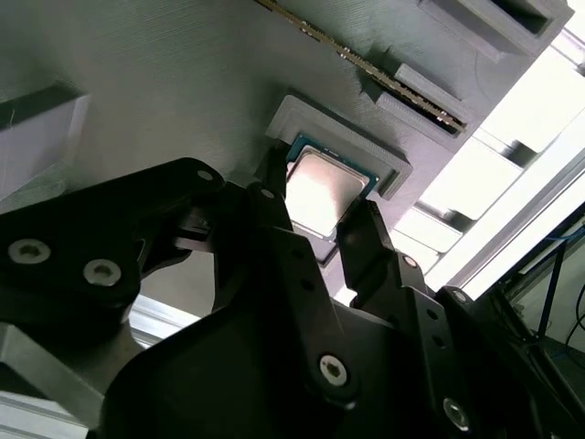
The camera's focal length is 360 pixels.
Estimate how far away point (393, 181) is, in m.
0.146
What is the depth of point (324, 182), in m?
0.145
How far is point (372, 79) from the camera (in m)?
0.134
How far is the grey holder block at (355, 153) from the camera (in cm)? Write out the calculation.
True size ≈ 5.8 cm
Edges: (276, 111), (404, 180)
Apparent size = √((404 − 276)² + (180 − 111)²) = 145 px
Distance = focal length × true size / apparent size = 360 × 5.8 / 145 = 14.4 cm
